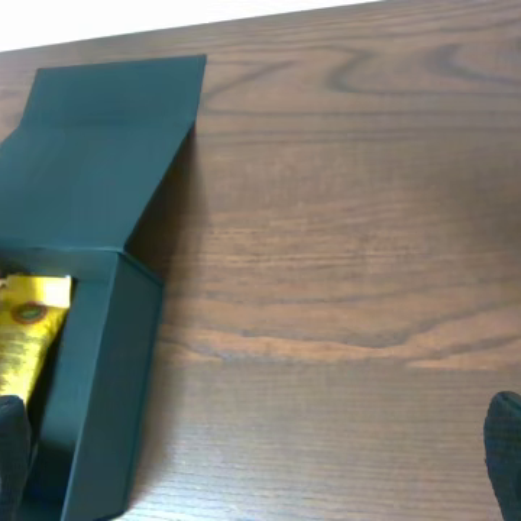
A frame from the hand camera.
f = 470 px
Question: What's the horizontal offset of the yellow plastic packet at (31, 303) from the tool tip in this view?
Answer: 0.189 metres to the left

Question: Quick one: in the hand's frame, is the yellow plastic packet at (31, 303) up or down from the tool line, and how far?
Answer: 0.130 metres down

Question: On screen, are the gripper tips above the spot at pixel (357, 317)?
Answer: no

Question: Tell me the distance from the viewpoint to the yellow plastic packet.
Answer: around 0.400 metres

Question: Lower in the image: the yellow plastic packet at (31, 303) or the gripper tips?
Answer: the gripper tips

